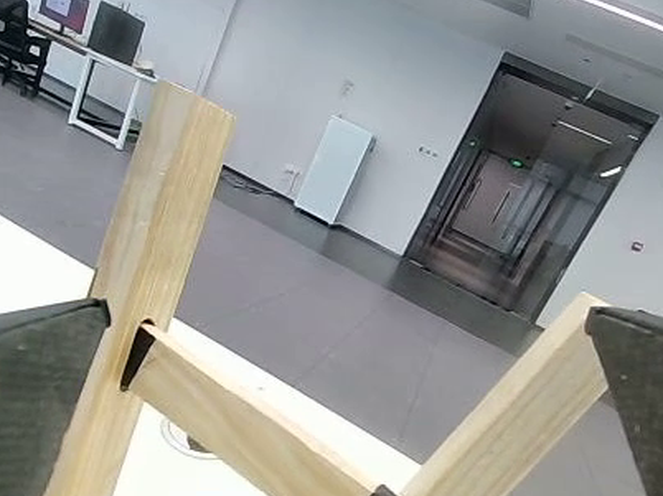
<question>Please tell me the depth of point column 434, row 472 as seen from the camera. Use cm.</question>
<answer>15.1 centimeters</answer>
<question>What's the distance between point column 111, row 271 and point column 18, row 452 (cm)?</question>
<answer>13.1 centimeters</answer>
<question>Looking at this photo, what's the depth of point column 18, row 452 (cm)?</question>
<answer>6.7 centimeters</answer>
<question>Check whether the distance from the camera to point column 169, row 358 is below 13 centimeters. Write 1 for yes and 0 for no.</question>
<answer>0</answer>
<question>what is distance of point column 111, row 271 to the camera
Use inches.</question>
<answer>7.5 inches</answer>
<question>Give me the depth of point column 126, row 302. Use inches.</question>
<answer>7.5 inches</answer>
